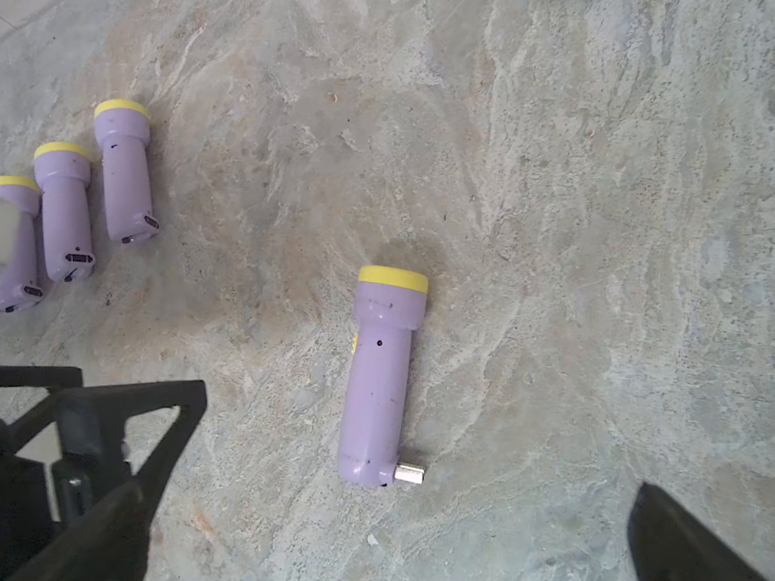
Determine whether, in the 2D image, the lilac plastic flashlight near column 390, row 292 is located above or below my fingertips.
above
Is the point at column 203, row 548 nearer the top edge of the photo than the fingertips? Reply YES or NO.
NO
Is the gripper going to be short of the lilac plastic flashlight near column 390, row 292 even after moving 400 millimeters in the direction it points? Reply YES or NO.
NO
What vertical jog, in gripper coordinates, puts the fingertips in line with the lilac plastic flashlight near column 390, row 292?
82 millimeters down
